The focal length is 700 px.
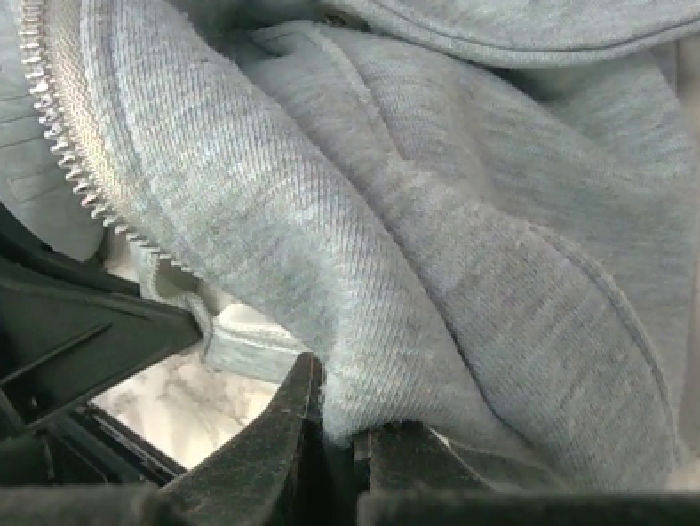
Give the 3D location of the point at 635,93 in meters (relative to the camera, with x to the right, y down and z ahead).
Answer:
(0.081, -0.048, 0.196)

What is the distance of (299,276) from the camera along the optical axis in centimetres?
12.3

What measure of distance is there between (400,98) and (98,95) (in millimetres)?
69

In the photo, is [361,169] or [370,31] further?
[370,31]

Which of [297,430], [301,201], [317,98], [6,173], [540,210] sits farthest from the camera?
[6,173]

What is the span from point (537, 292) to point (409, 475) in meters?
0.057

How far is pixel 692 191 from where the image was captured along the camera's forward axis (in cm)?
19.4

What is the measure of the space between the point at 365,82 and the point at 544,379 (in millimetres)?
83

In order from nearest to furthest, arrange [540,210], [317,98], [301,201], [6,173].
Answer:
[301,201] → [317,98] → [540,210] → [6,173]

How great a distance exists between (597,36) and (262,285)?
0.120 m

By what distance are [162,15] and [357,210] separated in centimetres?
5.5

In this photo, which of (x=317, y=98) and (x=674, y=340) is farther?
(x=674, y=340)

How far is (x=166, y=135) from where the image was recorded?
12.4 cm

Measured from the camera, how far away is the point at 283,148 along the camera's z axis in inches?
4.87

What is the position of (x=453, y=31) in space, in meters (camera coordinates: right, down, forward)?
(0.028, -0.062, 0.185)

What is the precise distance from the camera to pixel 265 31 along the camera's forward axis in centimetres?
18.1

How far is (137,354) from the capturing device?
29.7cm

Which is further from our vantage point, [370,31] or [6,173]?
[6,173]

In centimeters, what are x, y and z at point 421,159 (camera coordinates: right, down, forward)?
(1.6, -2.3, 15.5)

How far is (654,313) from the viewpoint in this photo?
0.597ft

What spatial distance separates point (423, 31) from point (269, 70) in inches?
1.77

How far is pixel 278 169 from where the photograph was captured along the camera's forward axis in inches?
4.81

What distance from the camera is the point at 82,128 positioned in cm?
12.5
